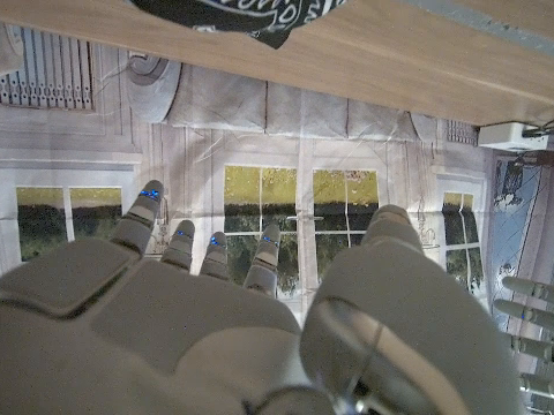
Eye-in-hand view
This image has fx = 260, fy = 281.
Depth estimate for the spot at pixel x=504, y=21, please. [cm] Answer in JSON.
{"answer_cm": 32}

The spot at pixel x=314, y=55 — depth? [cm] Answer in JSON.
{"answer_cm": 41}

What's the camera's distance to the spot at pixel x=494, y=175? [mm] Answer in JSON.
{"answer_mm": 803}

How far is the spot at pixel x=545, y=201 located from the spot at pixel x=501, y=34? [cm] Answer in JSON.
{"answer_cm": 77}

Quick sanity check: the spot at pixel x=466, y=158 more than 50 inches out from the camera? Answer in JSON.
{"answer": false}

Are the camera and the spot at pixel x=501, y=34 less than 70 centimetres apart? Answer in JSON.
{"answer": true}

